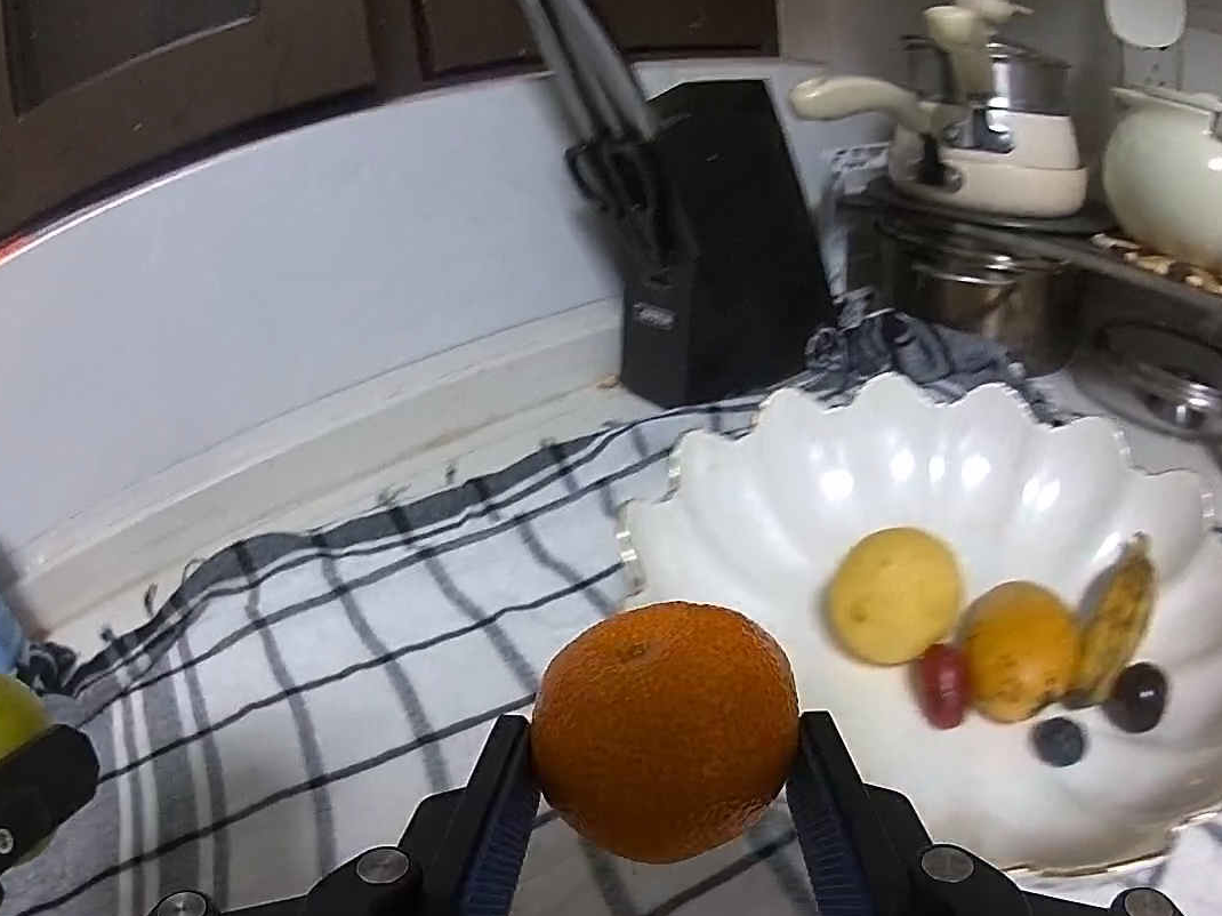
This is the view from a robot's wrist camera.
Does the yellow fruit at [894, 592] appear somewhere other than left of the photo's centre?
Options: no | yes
yes
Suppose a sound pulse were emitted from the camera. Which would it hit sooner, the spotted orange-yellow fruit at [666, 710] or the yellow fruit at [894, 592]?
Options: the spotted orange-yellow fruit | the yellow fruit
the spotted orange-yellow fruit
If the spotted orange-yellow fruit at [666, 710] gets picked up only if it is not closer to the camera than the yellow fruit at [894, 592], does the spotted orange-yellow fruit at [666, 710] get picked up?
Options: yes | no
no
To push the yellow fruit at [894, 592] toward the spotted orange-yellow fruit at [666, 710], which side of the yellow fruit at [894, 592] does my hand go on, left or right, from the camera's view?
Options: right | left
right
